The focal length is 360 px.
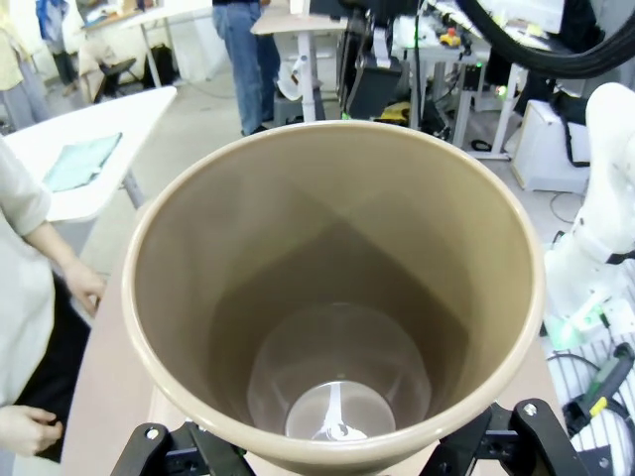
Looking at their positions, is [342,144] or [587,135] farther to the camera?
[587,135]

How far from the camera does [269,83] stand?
202.6 centimetres

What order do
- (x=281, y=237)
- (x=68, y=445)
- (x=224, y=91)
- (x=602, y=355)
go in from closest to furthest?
1. (x=281, y=237)
2. (x=68, y=445)
3. (x=602, y=355)
4. (x=224, y=91)

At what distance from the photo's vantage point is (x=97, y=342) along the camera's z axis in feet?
1.346

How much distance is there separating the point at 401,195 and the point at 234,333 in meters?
0.078

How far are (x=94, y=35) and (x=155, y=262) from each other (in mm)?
4079

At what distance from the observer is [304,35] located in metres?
1.530

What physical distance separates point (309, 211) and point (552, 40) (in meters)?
2.266

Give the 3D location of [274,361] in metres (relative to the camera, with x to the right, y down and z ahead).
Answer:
(-0.019, 0.050, 0.149)

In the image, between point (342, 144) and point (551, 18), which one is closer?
point (342, 144)

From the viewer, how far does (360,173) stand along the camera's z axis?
0.114 m

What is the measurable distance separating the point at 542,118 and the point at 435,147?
6.531 ft

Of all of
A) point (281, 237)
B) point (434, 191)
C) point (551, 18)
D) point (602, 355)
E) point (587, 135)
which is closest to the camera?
point (434, 191)

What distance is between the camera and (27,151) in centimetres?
86.6

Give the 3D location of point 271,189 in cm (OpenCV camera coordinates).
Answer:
(-1.5, -1.8, 11.5)

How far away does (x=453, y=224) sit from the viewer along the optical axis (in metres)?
0.105

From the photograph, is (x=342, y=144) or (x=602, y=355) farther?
(x=602, y=355)

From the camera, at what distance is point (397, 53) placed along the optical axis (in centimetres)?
158.4

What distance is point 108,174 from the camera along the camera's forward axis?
71.0 cm

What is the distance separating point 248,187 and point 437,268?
69mm

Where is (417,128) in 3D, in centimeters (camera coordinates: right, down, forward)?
(55.6, -64.9, 190.0)

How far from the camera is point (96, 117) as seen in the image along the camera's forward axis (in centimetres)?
92.6

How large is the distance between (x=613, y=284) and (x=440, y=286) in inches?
23.34
